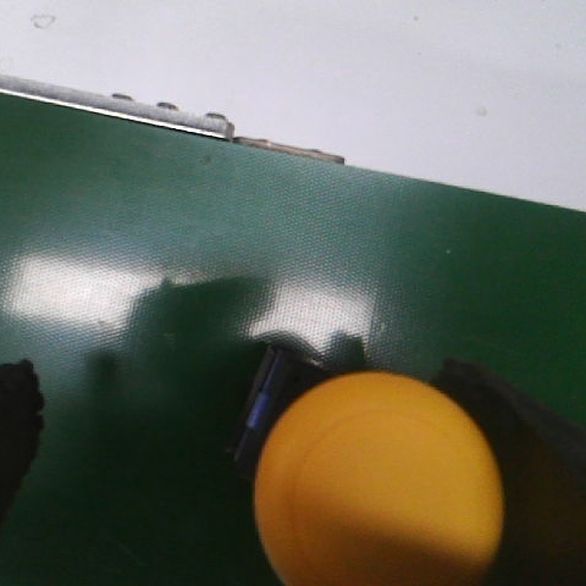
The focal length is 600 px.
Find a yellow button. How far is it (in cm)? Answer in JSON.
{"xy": [377, 485], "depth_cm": 9.3}
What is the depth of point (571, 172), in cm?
24.4
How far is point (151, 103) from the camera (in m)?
0.24
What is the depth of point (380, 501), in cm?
9.3
